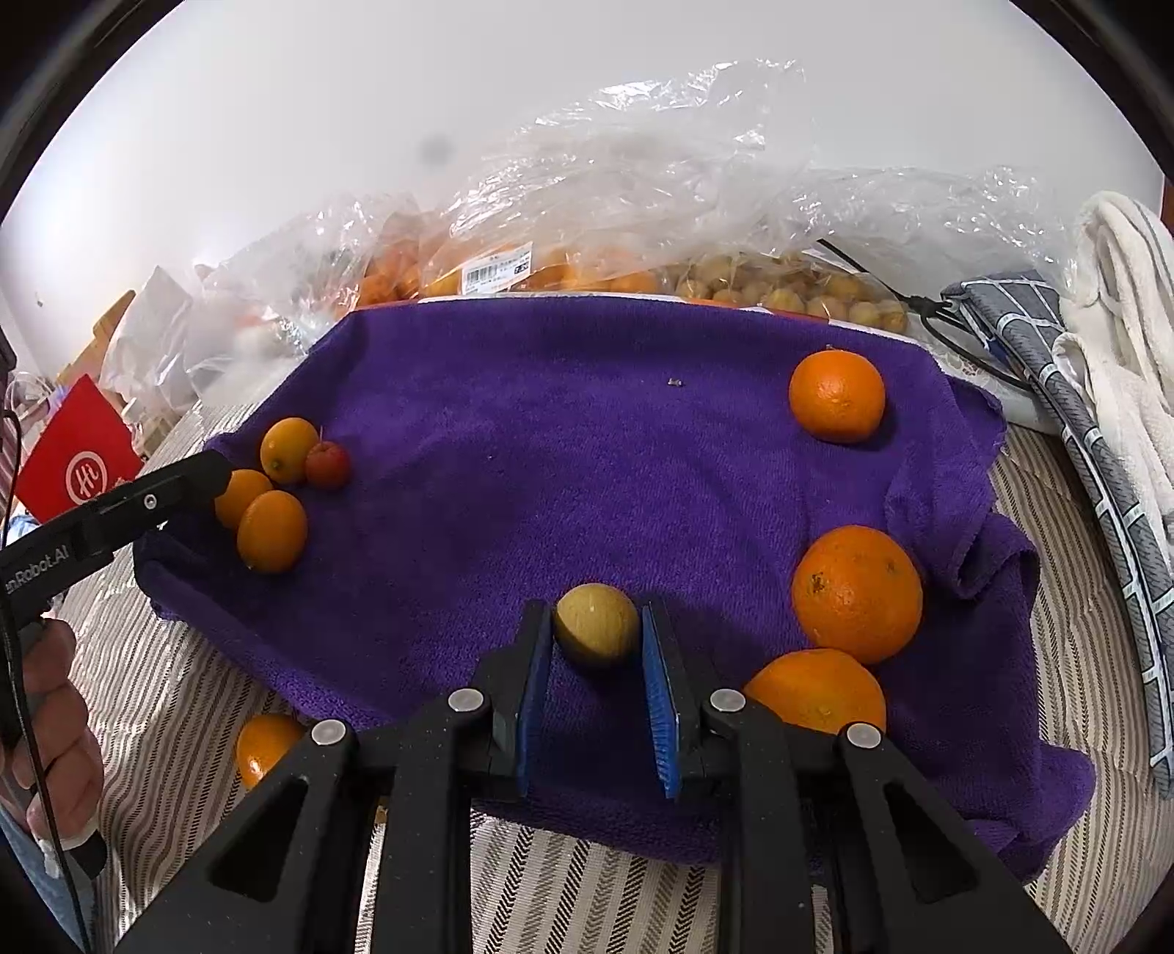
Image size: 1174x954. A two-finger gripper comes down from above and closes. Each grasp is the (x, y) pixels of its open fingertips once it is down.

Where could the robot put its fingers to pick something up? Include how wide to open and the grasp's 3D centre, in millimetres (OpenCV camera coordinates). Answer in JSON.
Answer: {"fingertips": [[238, 612], [327, 483]], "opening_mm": 72, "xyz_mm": [-136, 20, 161]}

